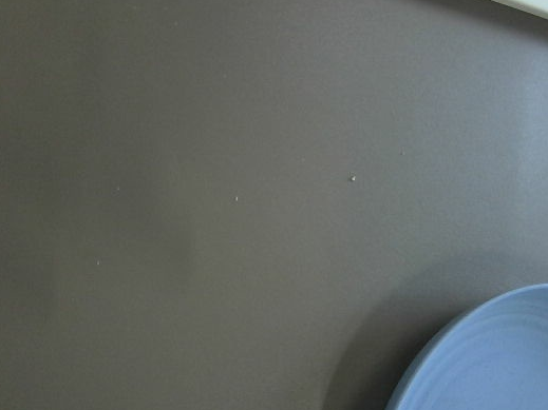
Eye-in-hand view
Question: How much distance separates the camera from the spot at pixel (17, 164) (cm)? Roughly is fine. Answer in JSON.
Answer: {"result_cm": 21}

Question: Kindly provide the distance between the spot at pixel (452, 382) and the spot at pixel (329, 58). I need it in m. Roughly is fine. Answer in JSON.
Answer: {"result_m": 0.20}

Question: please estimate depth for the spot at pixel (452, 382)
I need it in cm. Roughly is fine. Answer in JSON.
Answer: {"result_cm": 28}

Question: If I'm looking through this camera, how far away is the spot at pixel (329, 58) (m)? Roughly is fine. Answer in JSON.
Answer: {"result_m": 0.26}

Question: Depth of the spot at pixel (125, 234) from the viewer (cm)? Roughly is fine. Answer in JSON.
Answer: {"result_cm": 23}

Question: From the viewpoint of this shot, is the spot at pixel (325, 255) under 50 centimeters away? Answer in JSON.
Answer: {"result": true}

